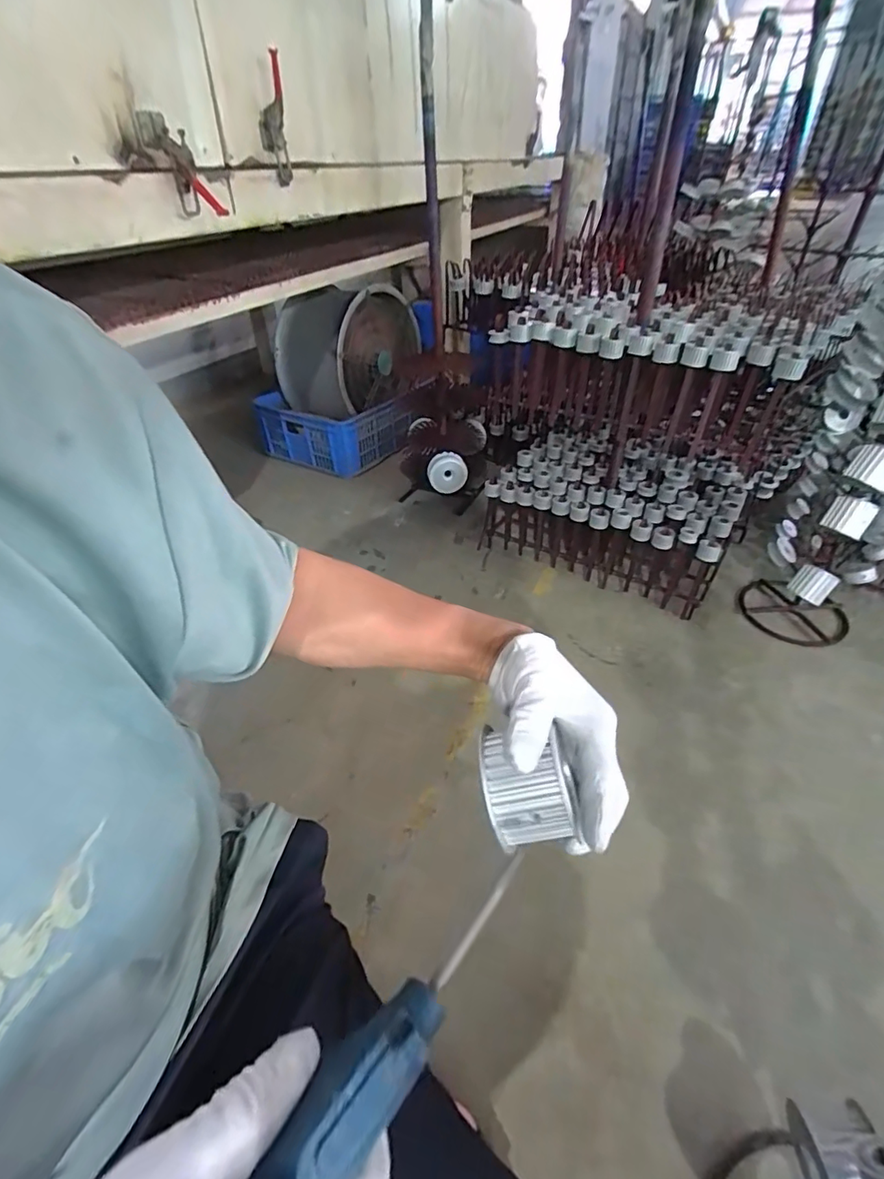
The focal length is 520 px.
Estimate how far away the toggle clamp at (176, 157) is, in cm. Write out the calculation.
Edge pixels: (145, 110), (219, 218)
Physical span ~ 18.4 cm
Span in the image = sqrt((219 - 145)**2 + (218 - 110)**2) = 131 px
Depth = focal length * physical span / span in the image = 520 * 18.4 / 131 = 73.0 cm
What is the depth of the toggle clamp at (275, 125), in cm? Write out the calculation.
Edge pixels: (268, 48), (284, 187)
Physical span ~ 23.4 cm
Span in the image = sqrt((284 - 268)**2 + (187 - 48)**2) = 140 px
Depth = focal length * physical span / span in the image = 520 * 23.4 / 140 = 86.9 cm
